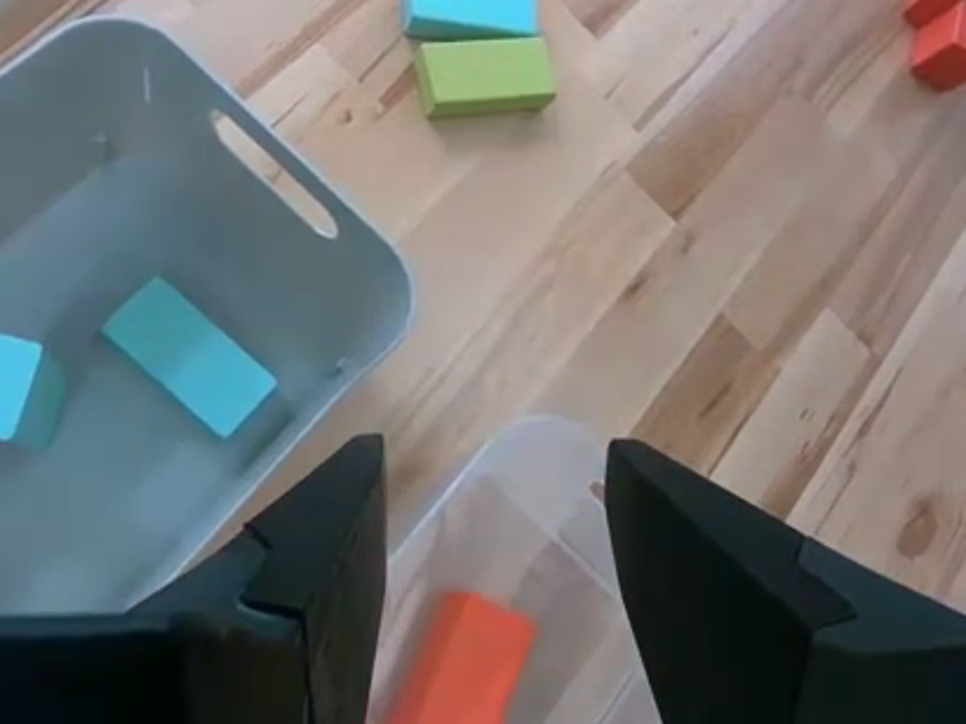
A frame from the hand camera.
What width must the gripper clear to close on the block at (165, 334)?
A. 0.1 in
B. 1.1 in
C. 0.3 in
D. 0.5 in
B.
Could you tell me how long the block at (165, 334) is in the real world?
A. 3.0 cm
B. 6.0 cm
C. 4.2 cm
B.
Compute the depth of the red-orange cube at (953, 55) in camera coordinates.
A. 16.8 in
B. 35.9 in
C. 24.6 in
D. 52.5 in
A.
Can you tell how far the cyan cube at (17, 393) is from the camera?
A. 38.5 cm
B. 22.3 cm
B.
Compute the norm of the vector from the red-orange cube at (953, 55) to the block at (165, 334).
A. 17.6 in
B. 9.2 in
A.
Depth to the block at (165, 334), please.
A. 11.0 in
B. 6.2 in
A.
